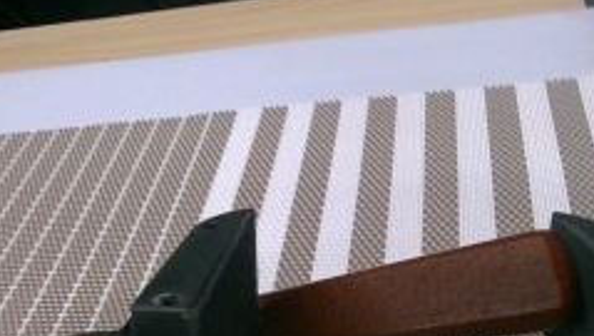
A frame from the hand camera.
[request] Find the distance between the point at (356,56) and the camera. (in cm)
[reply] about 24.3 cm
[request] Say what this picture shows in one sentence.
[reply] A gripper with dark jaws has a smooth reddish-brown piece between them, above a woven brown and white striped mat with a pale wooden surface behind it.
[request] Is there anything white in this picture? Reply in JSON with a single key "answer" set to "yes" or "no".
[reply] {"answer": "yes"}
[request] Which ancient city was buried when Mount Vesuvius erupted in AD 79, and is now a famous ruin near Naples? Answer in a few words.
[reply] Pompeii
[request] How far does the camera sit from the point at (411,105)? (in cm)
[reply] about 21.1 cm
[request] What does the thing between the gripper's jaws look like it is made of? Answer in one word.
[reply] Wood
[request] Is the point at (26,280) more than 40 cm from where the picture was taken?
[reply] no
